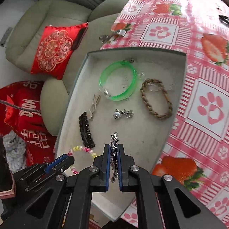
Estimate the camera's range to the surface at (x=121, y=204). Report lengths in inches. The depth is 6.1 in.
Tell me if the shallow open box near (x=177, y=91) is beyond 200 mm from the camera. nope
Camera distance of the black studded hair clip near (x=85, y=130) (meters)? About 0.212 m from the camera.
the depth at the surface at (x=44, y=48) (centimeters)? Maybe 53.0 cm.
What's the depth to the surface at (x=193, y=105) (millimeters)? Approximately 123 mm.
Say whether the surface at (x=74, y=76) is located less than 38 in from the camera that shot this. yep
